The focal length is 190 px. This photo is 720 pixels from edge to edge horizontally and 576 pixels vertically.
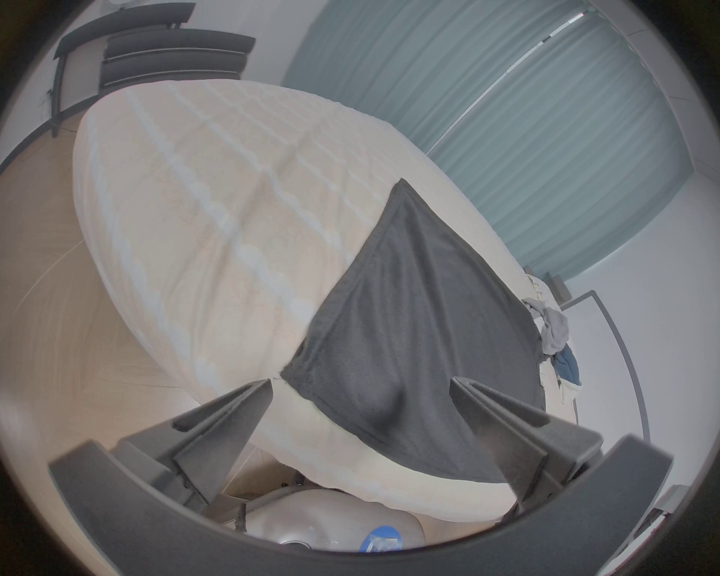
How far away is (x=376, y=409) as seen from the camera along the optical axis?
12.0 centimetres

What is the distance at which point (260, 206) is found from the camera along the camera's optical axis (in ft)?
0.498

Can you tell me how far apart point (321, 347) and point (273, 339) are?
0.103 feet

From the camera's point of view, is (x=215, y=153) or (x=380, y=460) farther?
(x=215, y=153)

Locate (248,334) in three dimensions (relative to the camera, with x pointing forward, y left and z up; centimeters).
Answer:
(10.8, 6.8, -2.8)

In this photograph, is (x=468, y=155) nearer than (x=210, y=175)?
No

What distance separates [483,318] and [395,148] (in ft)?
2.054

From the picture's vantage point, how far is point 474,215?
2.645 ft

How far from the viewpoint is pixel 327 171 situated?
0.800 ft

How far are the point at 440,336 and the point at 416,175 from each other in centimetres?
52.7

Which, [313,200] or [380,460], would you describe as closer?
[380,460]

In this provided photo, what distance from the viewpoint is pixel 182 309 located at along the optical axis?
0.301ft

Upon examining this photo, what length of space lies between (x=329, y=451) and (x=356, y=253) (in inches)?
6.73

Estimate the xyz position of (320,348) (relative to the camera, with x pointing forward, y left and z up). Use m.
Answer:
(0.120, 0.025, -0.039)

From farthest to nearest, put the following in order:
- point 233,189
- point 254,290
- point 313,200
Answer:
point 313,200
point 233,189
point 254,290

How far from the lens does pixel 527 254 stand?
1.371 metres

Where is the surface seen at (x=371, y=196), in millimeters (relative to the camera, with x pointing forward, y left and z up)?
(276, -19, 137)

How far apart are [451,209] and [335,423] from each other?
25.30 inches

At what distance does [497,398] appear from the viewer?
0.061m

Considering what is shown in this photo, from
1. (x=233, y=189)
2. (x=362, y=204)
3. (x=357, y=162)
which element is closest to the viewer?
(x=233, y=189)

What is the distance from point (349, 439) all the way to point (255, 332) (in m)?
0.099

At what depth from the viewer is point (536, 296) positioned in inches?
38.75

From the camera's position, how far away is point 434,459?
0.400ft
